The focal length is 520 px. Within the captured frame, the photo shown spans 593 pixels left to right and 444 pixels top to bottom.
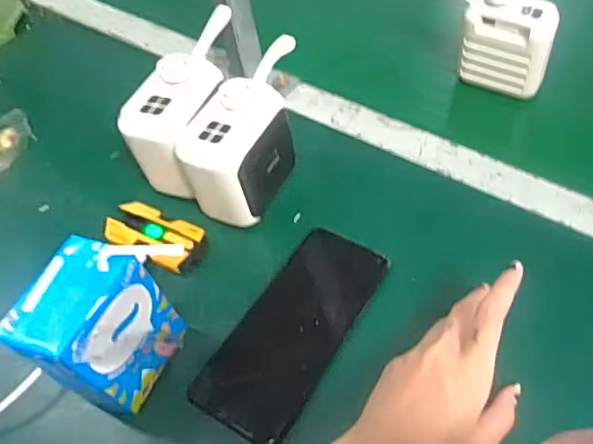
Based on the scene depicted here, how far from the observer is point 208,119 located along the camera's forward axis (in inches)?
16.08

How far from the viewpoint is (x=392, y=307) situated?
1.272ft

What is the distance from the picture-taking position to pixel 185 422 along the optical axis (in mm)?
371

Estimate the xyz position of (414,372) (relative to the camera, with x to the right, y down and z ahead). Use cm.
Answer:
(7.0, 8.7, 30.3)

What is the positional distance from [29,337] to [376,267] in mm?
221

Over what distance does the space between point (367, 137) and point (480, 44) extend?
14.8 cm

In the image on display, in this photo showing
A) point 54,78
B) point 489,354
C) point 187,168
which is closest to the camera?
point 489,354

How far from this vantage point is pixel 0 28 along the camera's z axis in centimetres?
66.8

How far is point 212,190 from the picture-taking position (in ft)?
1.378

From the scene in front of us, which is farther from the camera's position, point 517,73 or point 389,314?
point 517,73

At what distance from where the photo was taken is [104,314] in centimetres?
31.8

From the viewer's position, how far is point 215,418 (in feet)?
1.212

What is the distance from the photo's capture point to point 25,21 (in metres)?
0.679

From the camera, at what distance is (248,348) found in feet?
1.284

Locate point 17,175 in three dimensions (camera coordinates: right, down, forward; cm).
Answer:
(-24.2, -4.5, 52.6)

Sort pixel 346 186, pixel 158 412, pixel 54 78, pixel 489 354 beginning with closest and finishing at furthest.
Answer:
1. pixel 489 354
2. pixel 158 412
3. pixel 346 186
4. pixel 54 78

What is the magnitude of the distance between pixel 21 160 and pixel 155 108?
0.183 m

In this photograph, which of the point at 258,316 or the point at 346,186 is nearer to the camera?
the point at 258,316

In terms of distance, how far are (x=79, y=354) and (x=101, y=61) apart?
40.6 centimetres

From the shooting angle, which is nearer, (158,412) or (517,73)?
(158,412)

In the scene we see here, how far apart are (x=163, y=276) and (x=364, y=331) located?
0.521 ft

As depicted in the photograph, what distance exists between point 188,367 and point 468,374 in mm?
195

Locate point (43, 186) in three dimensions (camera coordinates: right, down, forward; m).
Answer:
(-0.217, -0.034, 0.517)
